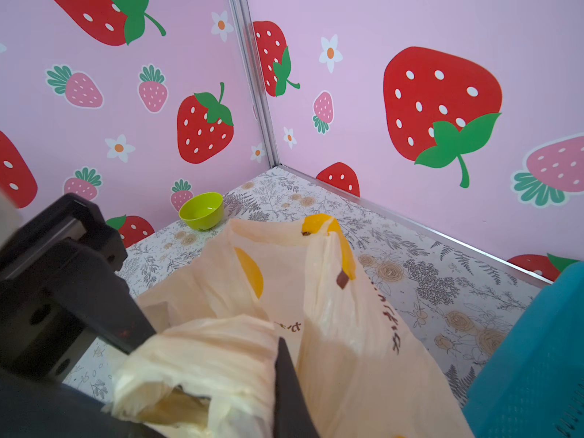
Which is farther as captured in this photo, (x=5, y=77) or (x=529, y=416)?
(x=5, y=77)

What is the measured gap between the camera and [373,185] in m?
0.571

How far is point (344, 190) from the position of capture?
25.80 inches

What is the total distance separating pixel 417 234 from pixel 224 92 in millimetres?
600

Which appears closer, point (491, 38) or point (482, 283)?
point (491, 38)

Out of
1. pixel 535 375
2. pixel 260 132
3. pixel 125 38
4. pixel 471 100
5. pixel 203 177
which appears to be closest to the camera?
pixel 535 375

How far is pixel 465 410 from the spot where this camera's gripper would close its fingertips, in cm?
18.7

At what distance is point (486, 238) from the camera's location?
431mm

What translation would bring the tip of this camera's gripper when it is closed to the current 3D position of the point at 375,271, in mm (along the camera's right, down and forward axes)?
(147, 34, 333)

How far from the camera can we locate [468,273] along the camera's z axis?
1.312ft

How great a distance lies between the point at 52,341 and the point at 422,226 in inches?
21.50

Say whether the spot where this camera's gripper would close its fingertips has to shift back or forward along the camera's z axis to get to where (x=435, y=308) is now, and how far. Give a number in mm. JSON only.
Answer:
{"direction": "forward", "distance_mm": 270}

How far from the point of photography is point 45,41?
0.433 metres

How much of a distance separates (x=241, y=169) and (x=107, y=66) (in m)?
0.415

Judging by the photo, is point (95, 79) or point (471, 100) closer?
point (471, 100)

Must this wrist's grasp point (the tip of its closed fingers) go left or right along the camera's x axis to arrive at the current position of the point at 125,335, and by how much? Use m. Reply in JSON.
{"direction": "left", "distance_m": 0.058}

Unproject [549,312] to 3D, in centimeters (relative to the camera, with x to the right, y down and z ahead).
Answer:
(22.4, 7.7, 23.5)

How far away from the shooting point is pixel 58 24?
43.6cm

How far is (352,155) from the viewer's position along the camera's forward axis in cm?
58.1

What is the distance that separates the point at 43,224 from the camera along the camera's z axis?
9.9 centimetres

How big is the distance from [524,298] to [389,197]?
0.855 feet

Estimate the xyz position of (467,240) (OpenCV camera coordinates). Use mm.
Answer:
(305, 35, 458)

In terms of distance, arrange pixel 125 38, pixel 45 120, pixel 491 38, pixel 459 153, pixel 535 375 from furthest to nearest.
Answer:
pixel 125 38
pixel 45 120
pixel 459 153
pixel 491 38
pixel 535 375

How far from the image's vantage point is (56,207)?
105 millimetres

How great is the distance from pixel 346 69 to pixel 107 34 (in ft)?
1.674

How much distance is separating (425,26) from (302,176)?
423 mm

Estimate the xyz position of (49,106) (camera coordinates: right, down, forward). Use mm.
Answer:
(-510, -222, 469)
